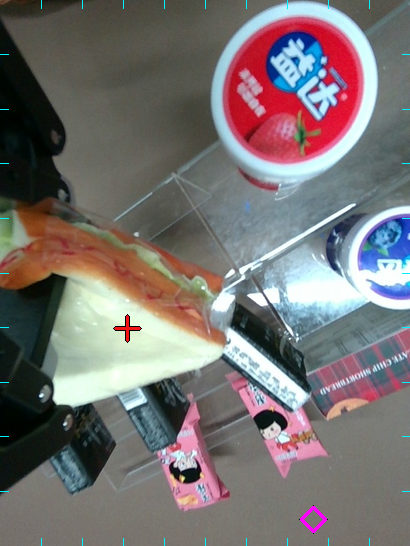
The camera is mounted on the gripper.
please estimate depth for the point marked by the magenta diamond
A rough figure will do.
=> 398 millimetres
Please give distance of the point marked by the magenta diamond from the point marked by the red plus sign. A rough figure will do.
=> 421 millimetres
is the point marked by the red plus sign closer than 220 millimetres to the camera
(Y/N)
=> Y
